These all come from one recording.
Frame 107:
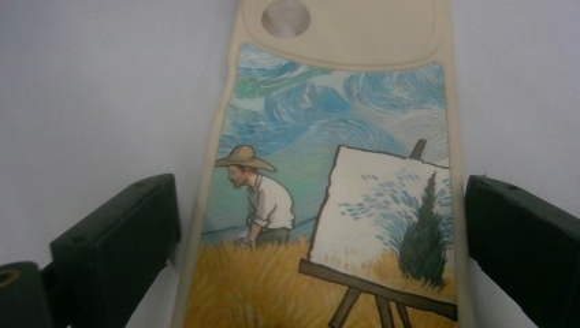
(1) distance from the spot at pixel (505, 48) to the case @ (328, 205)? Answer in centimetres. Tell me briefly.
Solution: Just about 10.4 cm.
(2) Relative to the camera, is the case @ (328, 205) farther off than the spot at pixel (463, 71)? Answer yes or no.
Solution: no
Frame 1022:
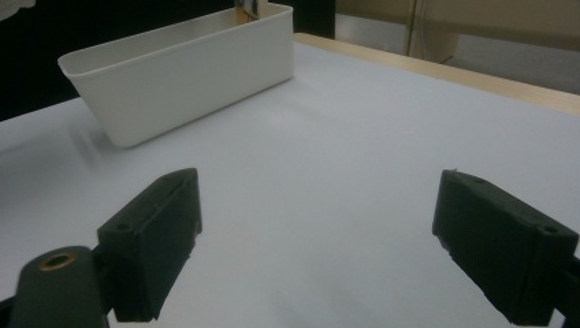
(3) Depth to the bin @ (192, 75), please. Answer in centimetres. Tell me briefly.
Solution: Roughly 34.4 cm.
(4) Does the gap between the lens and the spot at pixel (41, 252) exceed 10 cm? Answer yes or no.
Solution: yes
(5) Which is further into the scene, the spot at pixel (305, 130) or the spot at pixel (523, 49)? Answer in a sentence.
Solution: That would be the spot at pixel (523, 49).
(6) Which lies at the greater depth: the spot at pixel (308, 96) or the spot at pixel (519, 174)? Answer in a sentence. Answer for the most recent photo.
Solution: The spot at pixel (308, 96) sits farther back.
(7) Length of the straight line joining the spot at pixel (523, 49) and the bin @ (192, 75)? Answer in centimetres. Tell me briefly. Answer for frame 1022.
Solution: 252.6 cm
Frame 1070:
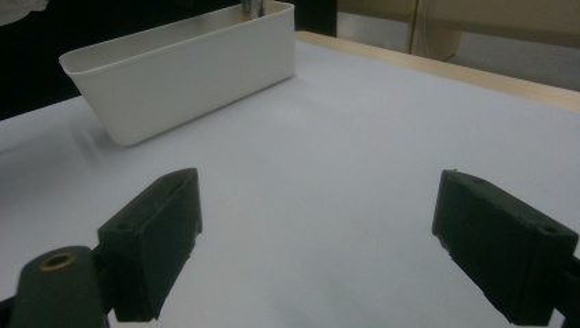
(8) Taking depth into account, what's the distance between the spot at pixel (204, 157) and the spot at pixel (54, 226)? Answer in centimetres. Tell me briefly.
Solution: Looks like 14.4 cm.
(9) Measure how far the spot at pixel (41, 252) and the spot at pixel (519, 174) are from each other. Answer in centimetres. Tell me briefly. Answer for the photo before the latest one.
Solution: 40.5 cm or so.
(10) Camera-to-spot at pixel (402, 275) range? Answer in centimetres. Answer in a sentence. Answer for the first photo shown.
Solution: The camera is 8.2 cm from the spot at pixel (402, 275).
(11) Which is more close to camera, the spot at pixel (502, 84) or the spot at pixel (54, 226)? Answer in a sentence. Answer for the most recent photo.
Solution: The spot at pixel (54, 226) is the nearer one.
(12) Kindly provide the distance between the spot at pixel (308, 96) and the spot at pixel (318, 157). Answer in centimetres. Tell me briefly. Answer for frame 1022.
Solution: 13.2 cm or so.
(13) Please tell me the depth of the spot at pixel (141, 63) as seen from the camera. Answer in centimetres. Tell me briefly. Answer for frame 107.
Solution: 12.0 cm or so.
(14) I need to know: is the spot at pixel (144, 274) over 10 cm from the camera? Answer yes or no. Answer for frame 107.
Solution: no
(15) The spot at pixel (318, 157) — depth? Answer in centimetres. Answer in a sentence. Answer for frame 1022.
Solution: Its depth is about 29.9 cm.
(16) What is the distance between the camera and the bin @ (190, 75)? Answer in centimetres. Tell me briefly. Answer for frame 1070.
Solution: About 34.3 cm.
